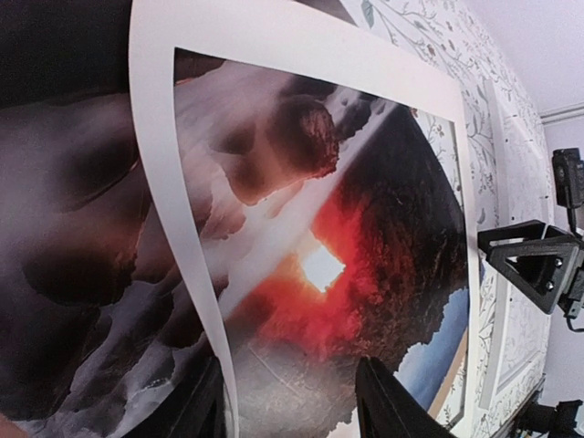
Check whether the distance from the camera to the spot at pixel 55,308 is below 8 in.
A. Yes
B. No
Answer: A
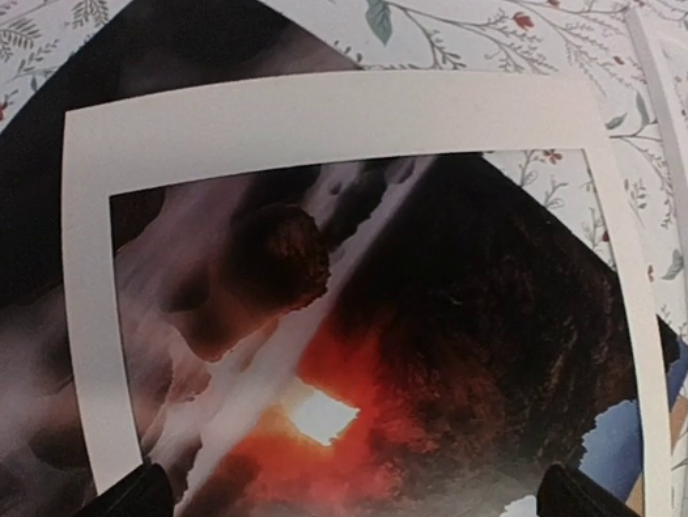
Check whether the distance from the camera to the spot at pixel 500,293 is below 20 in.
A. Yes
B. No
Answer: A
